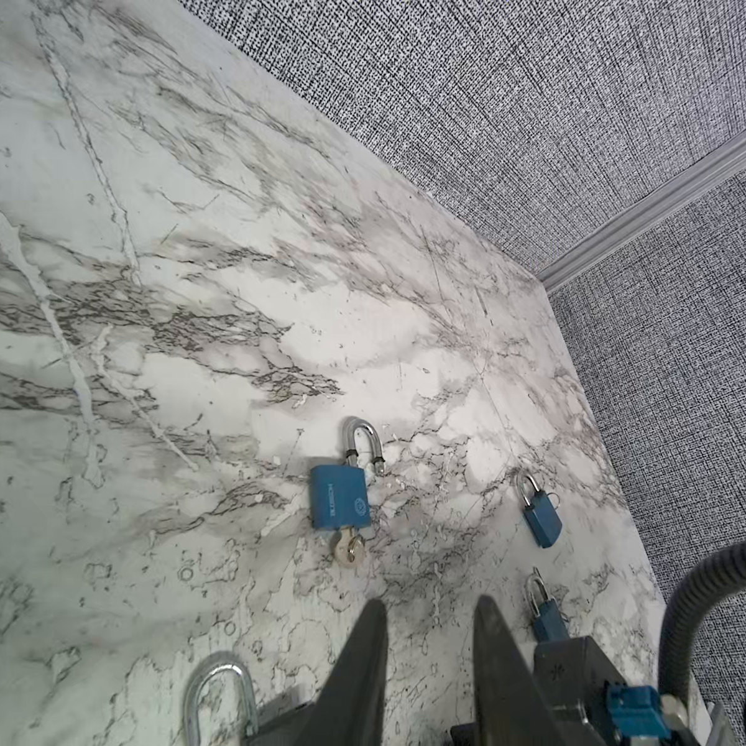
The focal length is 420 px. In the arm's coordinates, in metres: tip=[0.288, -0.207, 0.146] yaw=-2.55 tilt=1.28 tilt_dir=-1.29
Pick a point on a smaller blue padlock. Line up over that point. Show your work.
Smaller blue padlock: pixel (549, 625)
Going straight down, the gripper lands at: (424, 623)
Offset right in the image ~ 0.284 m
Offset up in the image ~ 0.055 m
Image right, in the arm's axes = (cos(yaw), sin(yaw)) = (cos(-2.55), sin(-2.55)) = (-0.830, -0.558)
Image up, in the arm's axes = (-sin(yaw), cos(yaw)) = (0.558, -0.830)
Move = offset right * image right + offset up * image up = 0.284 * (-0.830, -0.558) + 0.055 * (0.558, -0.830) = (-0.205, -0.204) m
Target = tip + move = (0.288, -0.207) + (-0.205, -0.204) = (0.083, -0.411) m
Distance to move = sqrt((-0.205)**2 + (-0.204)**2) = 0.289 m
Lined up already (within 0.02 m)? 0.289 >= 0.02, so no
